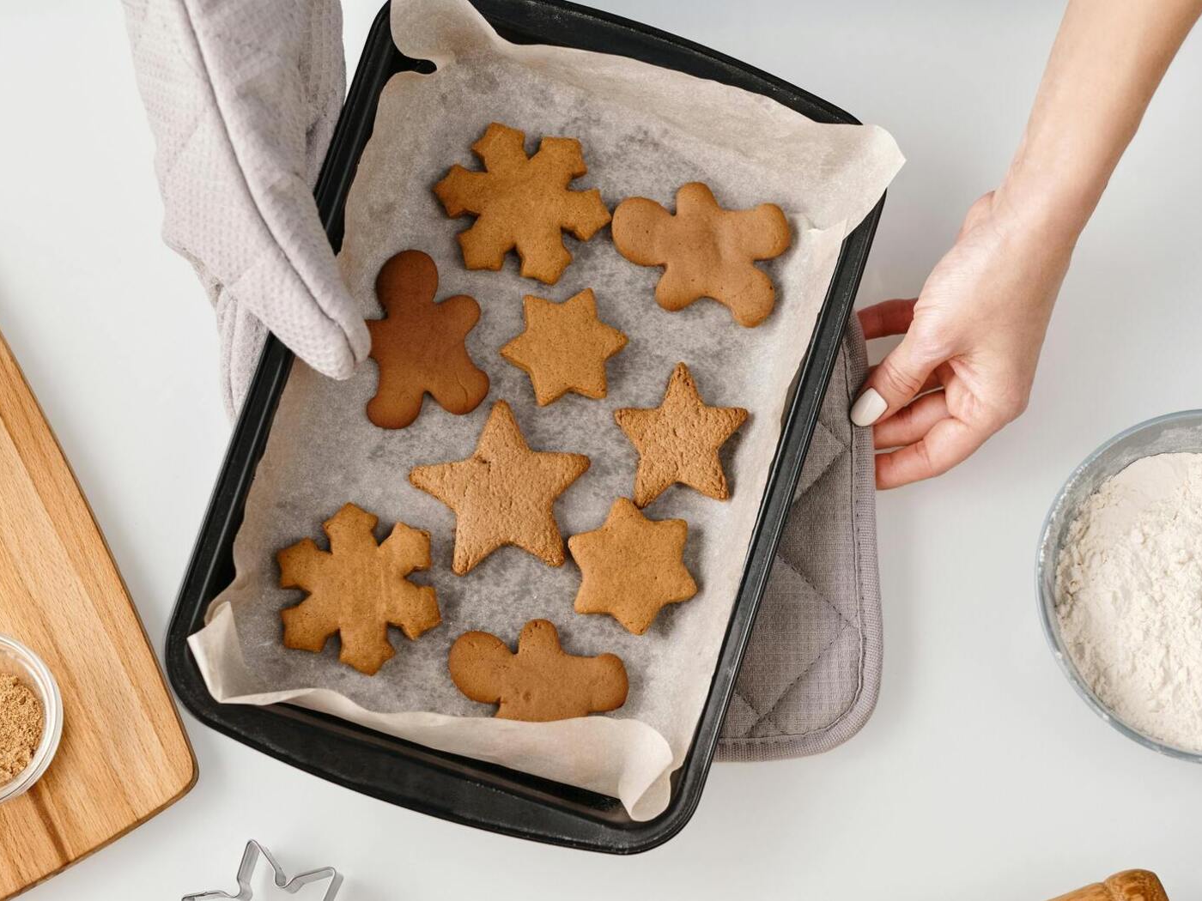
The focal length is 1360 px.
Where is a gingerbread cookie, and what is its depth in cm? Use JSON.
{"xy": [501, 492], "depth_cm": 64.1}
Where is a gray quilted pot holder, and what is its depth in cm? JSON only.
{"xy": [816, 595], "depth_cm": 65.7}
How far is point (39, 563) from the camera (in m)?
0.659
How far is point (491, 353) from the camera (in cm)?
67.2
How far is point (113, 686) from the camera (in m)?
0.653
